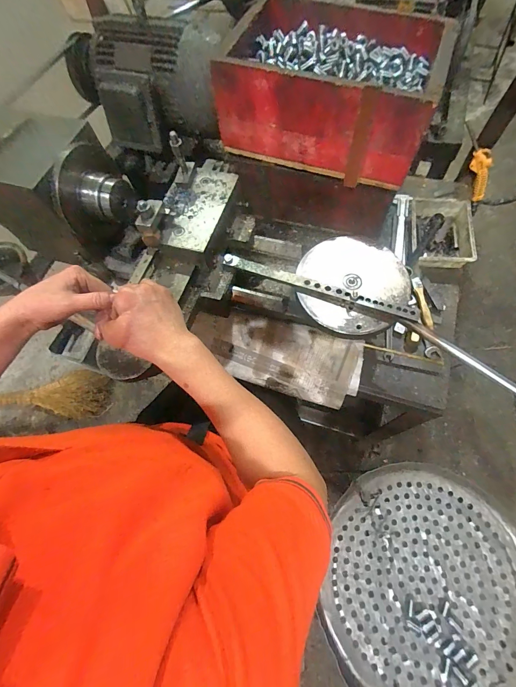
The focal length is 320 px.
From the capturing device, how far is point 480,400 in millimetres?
1248

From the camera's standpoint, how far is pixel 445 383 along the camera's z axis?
1.947ft

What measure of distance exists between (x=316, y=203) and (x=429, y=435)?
103.1 cm

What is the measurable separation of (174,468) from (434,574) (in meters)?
0.58

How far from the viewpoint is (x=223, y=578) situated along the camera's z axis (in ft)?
0.62

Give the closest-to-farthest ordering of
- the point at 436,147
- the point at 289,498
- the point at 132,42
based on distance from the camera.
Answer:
the point at 289,498 → the point at 132,42 → the point at 436,147

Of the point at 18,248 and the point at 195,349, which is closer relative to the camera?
the point at 195,349

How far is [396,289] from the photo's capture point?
0.53 metres

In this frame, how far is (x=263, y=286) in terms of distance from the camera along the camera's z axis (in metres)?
0.60

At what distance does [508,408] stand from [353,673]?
1118 millimetres

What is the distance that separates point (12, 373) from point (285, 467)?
5.517 ft

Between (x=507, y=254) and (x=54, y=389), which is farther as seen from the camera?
(x=507, y=254)

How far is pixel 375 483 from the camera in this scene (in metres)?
0.62

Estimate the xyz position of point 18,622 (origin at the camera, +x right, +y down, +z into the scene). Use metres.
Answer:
(-0.106, 0.124, 0.145)

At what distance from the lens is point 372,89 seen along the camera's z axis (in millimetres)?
457

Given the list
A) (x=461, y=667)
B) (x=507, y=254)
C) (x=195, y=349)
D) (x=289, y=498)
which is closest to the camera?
(x=289, y=498)

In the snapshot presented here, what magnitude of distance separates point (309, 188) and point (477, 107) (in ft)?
7.16

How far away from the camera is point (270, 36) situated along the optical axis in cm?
58.1

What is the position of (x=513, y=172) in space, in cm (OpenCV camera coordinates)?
(145.0, -96.8, 175.2)

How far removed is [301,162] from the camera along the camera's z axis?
60.8 centimetres

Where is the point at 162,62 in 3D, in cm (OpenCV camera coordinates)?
(-19.0, -56.3, 64.6)

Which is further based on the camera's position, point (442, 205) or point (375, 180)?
point (442, 205)

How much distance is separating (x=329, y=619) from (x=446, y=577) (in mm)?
227
